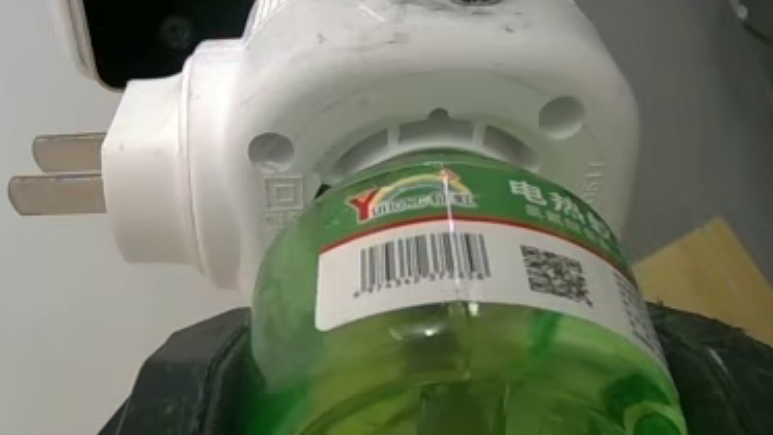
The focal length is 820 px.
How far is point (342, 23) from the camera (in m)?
0.10
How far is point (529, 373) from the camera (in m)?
0.07
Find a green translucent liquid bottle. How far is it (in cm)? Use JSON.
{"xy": [467, 431], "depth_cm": 7.3}
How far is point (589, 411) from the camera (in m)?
0.07
